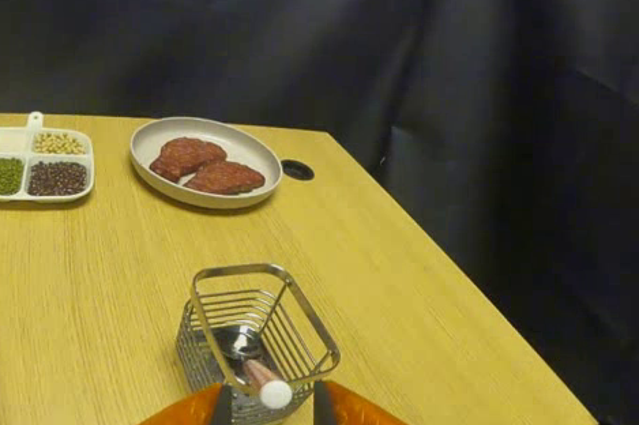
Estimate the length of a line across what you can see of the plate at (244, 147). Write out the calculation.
Real size: about 19.7 cm
Edge pixels: (131, 145), (279, 182)
Size in the image = sqrt((279 - 131)^2 + (182 - 145)^2) = 153 px
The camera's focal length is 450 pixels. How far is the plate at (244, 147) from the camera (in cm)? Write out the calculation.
Depth = focal length * real size / size in the image = 450 * 19.7 / 153 = 57.9 cm
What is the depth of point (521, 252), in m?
0.84
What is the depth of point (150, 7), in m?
0.65
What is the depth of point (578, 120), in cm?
69.7
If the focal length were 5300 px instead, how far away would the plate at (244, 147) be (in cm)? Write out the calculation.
Depth = focal length * real size / size in the image = 5300 * 19.7 / 153 = 682.4 cm
